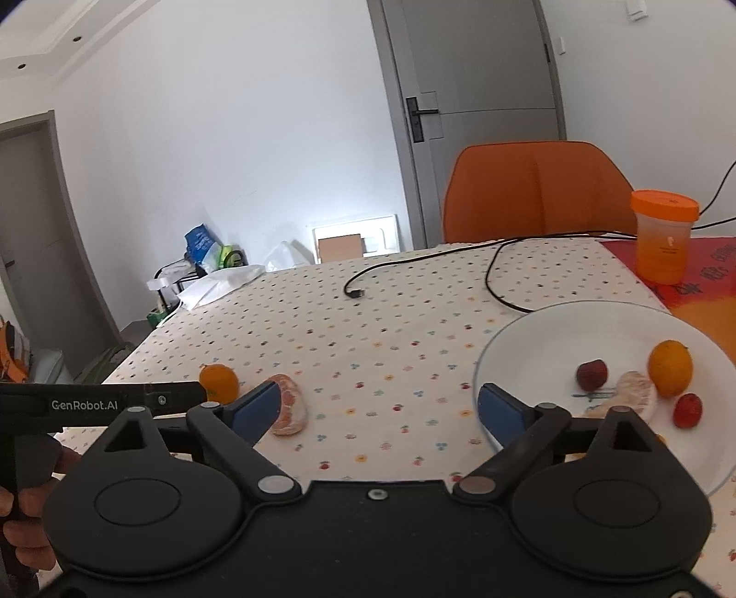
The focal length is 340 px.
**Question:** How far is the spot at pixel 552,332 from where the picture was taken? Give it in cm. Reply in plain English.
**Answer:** The spot at pixel 552,332 sits 25.9 cm from the camera.

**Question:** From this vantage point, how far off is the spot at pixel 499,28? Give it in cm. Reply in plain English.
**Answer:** From where the picture was taken, the spot at pixel 499,28 is about 122.0 cm away.

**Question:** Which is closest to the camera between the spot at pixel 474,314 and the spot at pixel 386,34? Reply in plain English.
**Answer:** Weighing the spot at pixel 474,314 against the spot at pixel 386,34 for camera distance, the nearer is the spot at pixel 474,314.

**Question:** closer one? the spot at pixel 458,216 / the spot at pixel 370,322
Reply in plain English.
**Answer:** For the spot at pixel 458,216 versus the spot at pixel 370,322, closer to the camera is the spot at pixel 370,322.

